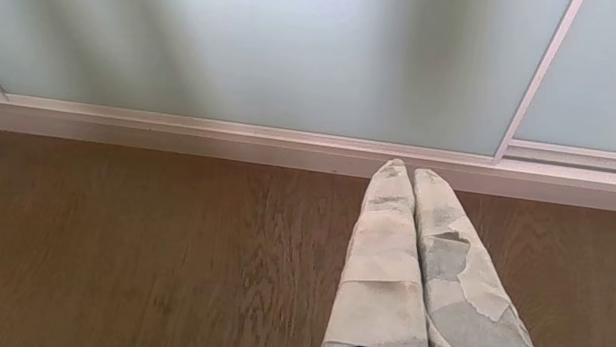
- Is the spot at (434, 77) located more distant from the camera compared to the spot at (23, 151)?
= No.
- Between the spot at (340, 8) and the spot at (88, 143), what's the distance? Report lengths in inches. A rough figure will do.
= 22
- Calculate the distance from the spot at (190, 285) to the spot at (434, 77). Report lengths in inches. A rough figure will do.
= 19
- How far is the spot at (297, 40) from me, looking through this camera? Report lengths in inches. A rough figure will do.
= 26
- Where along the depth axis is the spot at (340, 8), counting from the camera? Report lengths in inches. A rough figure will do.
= 24
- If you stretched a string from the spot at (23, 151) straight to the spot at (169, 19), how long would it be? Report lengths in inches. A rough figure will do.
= 17
